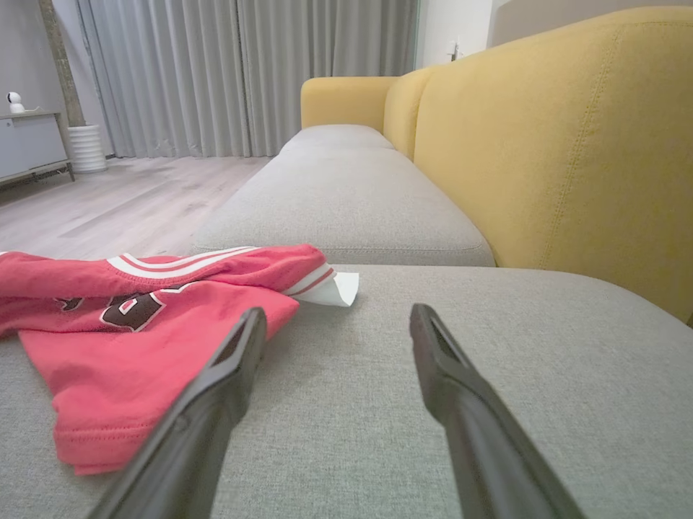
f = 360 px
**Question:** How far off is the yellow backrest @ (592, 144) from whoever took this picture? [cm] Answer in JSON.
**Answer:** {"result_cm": 48.5}

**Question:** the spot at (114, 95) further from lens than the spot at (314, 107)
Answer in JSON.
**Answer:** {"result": true}

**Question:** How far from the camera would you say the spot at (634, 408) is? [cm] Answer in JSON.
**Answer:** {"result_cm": 23.1}

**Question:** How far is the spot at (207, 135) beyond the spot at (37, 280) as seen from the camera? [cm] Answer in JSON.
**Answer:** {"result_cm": 333.0}

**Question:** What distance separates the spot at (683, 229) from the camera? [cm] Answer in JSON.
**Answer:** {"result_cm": 51.7}

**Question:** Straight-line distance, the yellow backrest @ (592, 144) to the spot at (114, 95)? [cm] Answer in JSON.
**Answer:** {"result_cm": 418.7}

